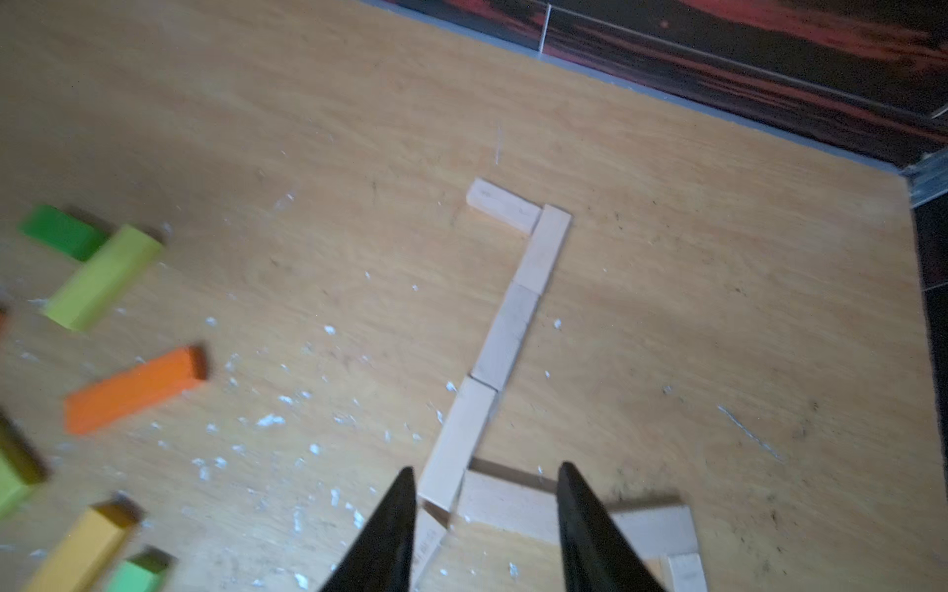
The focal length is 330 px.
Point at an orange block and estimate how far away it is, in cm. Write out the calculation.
Position in the image: (176, 373)
Opposite edges: (126, 371), (142, 409)
Size in pixels = √((142 − 126)² + (409 − 371)²) = 41 px
Actual size ≈ 3.1 cm
Distance from the camera = focal length × actual size / size in pixels = 330 × 3.1 / 41 = 25.0 cm
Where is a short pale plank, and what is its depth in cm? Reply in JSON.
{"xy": [538, 262], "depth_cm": 31.8}
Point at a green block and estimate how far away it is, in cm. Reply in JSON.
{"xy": [97, 284], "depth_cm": 28.3}
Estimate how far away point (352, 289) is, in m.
0.310
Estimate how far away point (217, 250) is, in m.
0.313
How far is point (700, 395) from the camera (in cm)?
30.0
